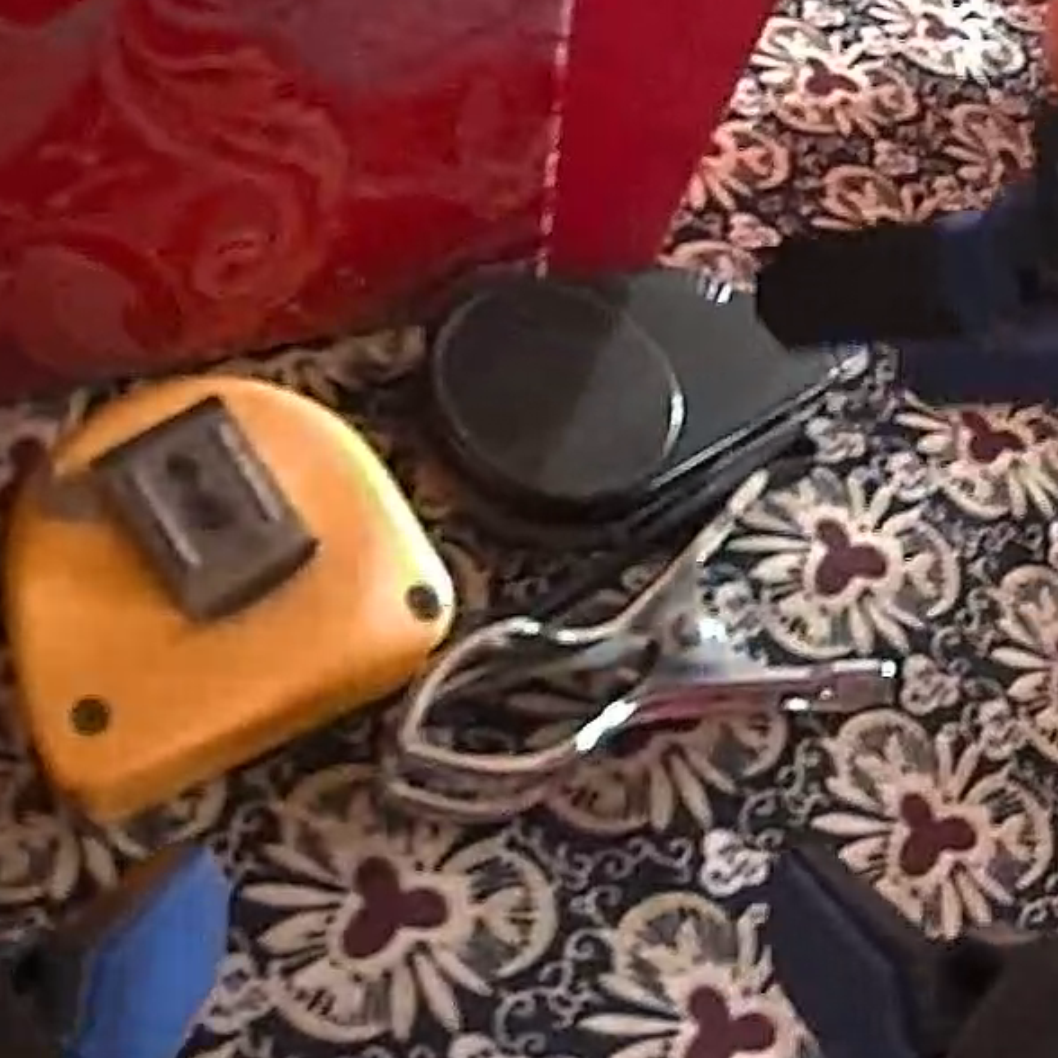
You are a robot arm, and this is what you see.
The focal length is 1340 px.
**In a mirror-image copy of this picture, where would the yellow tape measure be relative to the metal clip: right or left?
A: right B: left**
A

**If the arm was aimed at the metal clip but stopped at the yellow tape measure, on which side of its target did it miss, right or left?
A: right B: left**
B

